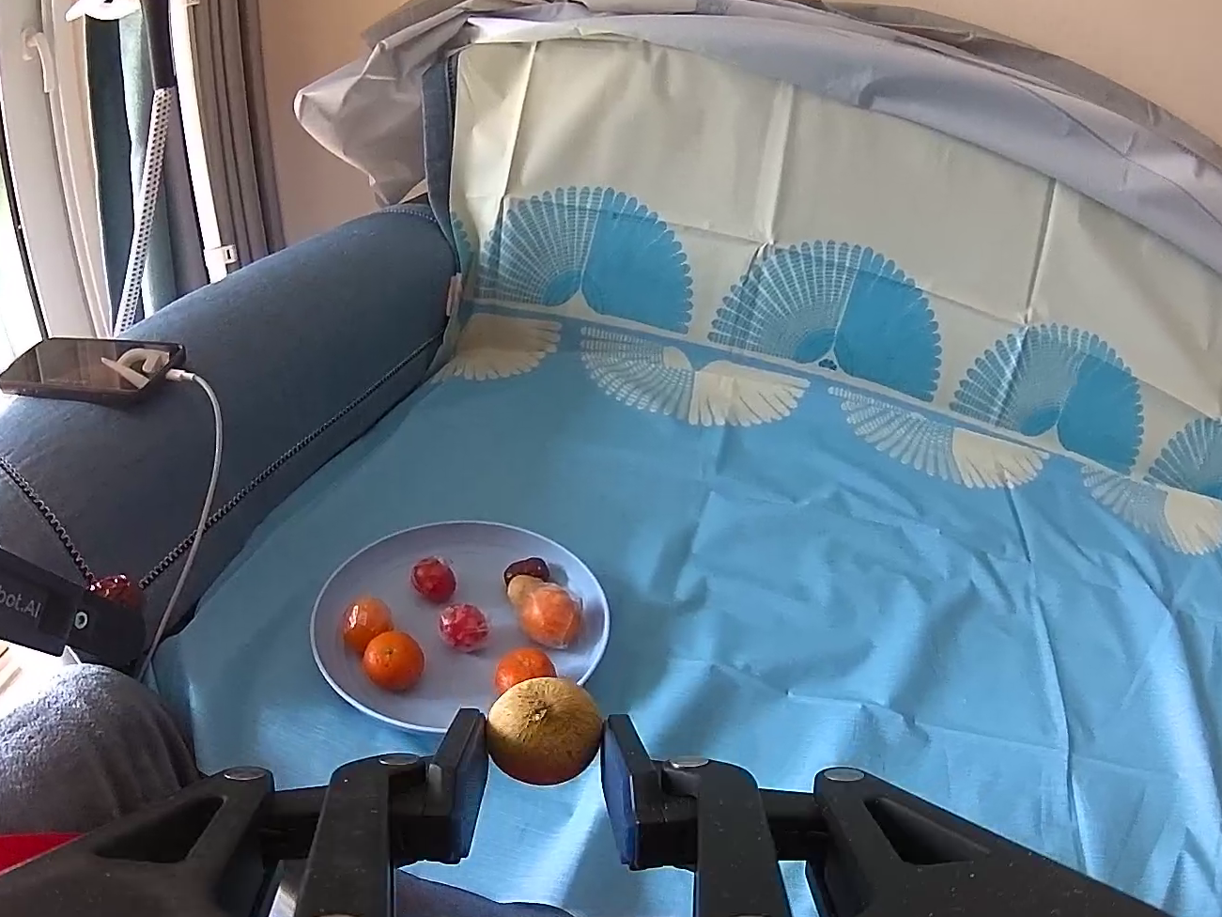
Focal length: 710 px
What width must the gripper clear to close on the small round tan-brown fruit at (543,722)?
2.1 cm
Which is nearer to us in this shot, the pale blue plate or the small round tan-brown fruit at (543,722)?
the small round tan-brown fruit
